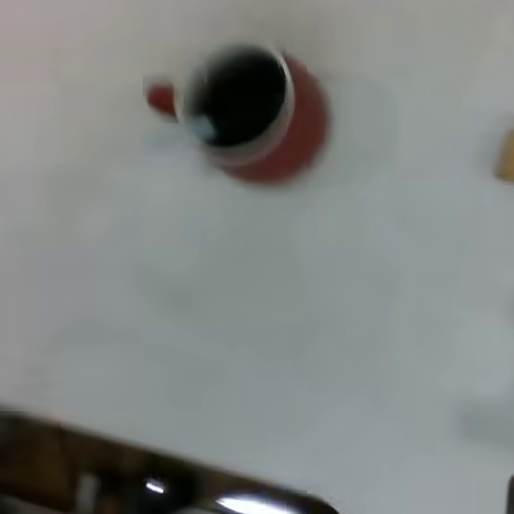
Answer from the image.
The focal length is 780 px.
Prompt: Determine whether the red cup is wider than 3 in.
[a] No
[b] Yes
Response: b

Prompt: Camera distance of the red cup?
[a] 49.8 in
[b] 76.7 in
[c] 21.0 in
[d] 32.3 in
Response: c

